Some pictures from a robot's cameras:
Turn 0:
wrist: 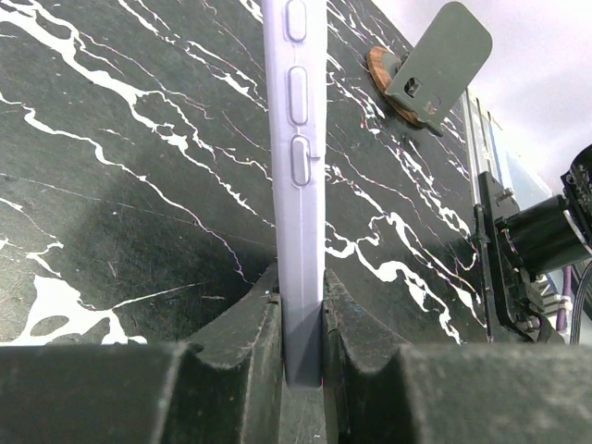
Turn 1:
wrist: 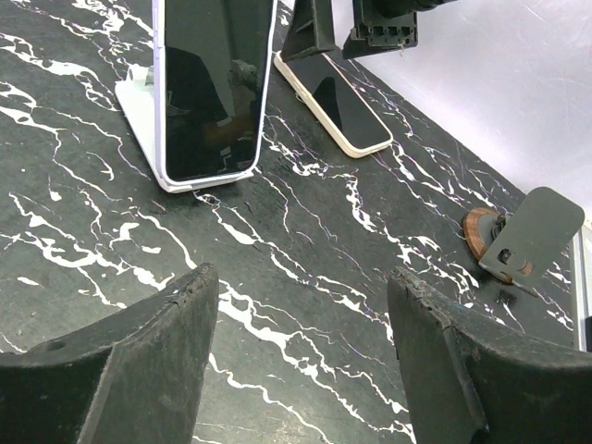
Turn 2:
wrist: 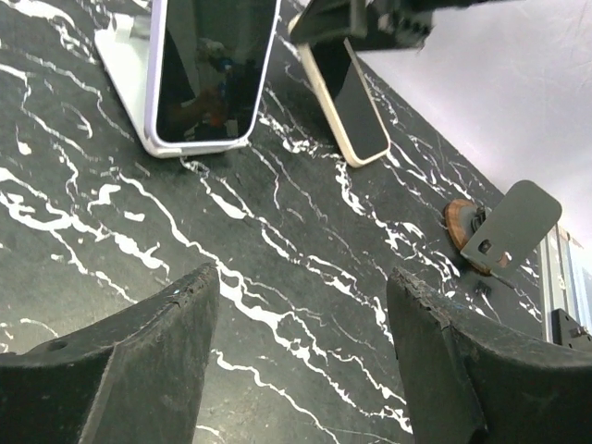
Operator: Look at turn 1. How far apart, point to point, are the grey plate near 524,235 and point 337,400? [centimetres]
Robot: ~26.2 cm
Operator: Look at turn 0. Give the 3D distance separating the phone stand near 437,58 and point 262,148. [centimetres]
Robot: ~22.3 cm
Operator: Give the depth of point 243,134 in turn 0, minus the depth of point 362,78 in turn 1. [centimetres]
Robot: -30.0 cm
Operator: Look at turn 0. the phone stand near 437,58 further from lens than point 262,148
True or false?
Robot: true
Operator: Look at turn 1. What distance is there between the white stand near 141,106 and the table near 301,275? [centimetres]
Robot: ~18.1 cm
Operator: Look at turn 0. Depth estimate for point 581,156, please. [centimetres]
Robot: ~32.0 cm
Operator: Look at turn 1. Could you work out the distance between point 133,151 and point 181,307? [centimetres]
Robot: ~23.0 cm
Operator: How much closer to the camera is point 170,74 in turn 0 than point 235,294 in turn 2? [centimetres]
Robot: 5.0 cm
